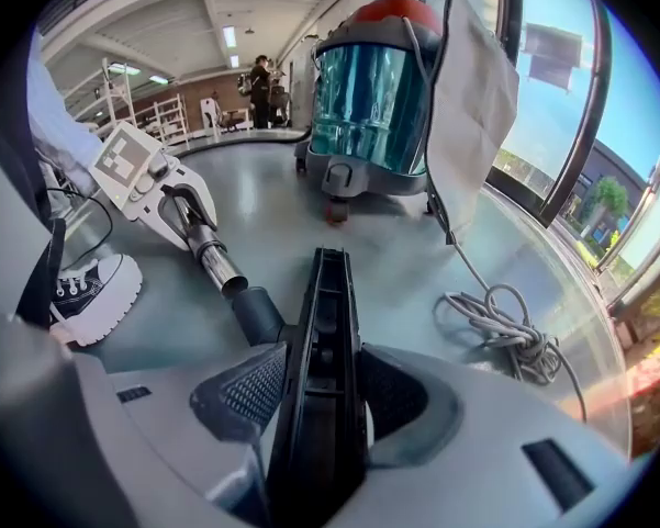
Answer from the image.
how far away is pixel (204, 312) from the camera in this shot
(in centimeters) Looks like 16.4 cm.
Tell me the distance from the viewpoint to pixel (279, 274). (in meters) Roughly 0.215 m.
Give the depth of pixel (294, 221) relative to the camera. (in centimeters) About 30.2 cm from the camera.
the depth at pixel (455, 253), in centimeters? That's 29.2 cm.
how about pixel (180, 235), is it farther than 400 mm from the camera No
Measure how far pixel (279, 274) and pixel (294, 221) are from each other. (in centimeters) The distance is about 12.8 cm.
